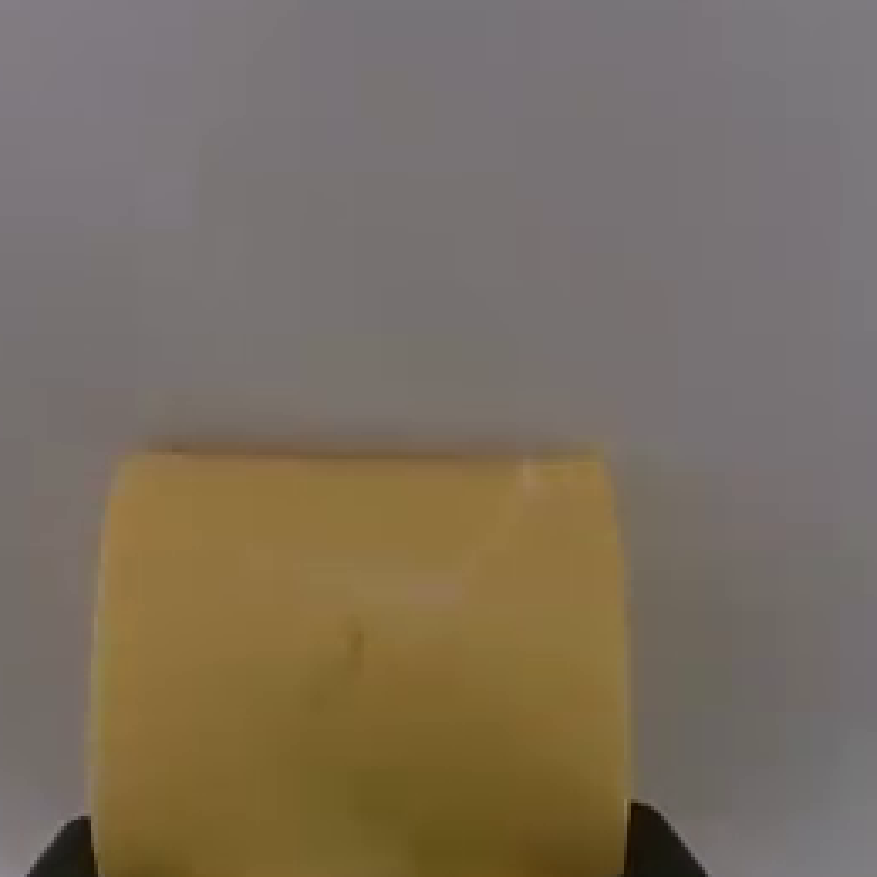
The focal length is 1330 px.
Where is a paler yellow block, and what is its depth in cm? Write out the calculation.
Pixel: (365, 676)
Endpoints: (94, 823), (624, 829)
Apparent span = √((624 - 94)² + (829 - 823)²) = 530 px
Physical span ≈ 3.1 cm
Distance = focal length × physical span / apparent span = 1330 × 3.1 / 530 = 7.8 cm
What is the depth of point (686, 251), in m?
0.077
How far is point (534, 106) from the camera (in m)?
0.074
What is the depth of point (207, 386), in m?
0.084
